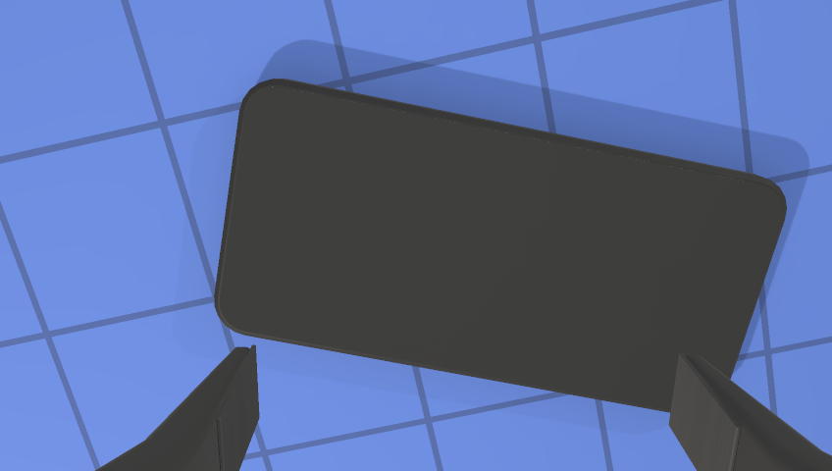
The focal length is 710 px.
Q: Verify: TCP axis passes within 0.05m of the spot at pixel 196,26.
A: No.
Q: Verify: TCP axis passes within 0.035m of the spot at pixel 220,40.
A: No.
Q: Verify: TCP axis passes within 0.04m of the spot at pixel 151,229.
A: No.
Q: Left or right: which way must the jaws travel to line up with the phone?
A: The lateral correction needed for the phone is to the right.
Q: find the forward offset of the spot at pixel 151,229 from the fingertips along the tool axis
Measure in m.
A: The along-axis distance from the fingertips to the spot at pixel 151,229 works out to 0.082m.
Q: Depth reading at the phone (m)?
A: Seen from the camera, the phone lies at a depth of 0.200m.
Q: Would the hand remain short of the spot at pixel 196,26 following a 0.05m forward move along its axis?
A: Yes.
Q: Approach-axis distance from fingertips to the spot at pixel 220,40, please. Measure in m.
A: Counting only the direction the gripper points, the spot at pixel 220,40 is ahead of the jaw tips by 0.085m.
